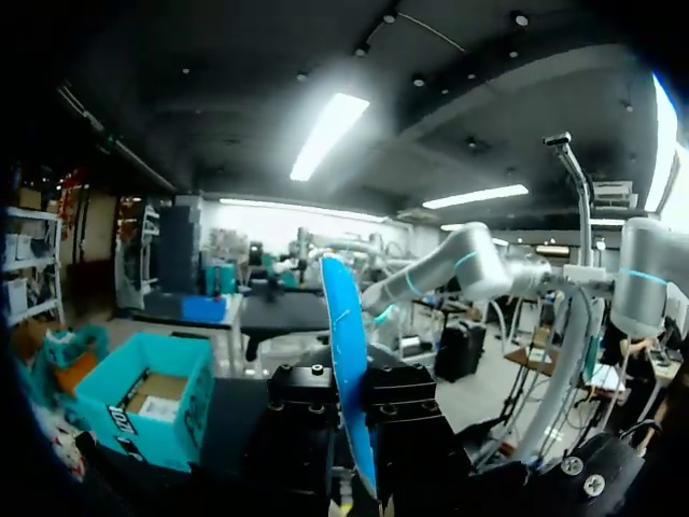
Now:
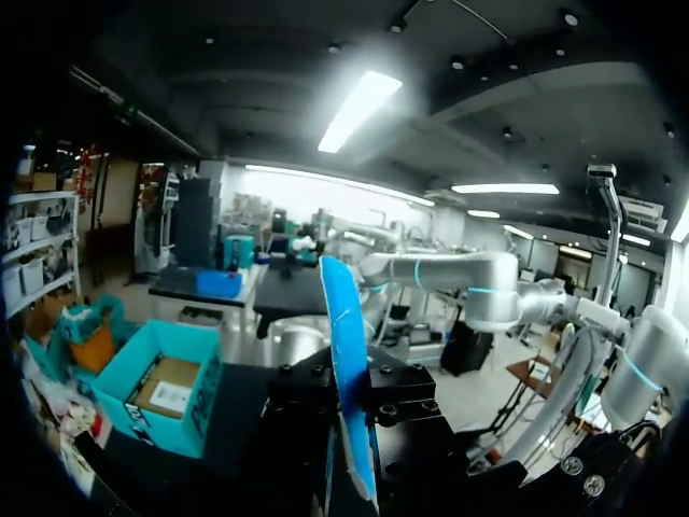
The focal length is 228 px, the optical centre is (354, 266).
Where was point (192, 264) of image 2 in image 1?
[175, 291]
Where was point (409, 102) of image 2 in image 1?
[377, 124]
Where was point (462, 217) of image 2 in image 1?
[436, 233]
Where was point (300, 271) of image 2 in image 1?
[283, 296]
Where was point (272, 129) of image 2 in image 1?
[245, 161]
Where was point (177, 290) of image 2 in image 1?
[162, 316]
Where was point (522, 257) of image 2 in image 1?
hidden
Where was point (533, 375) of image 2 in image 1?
[532, 358]
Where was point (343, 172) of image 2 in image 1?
[316, 201]
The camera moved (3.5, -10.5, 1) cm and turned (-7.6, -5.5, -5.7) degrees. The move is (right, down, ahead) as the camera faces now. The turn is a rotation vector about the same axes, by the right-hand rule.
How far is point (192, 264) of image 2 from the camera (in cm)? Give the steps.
In image 1: (175, 291)
Lens distortion: too large to triangulate
Estimated depth: about 145.7 cm
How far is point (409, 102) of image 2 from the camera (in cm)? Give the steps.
In image 1: (377, 124)
Lens distortion: too large to triangulate
Estimated depth: about 230.2 cm
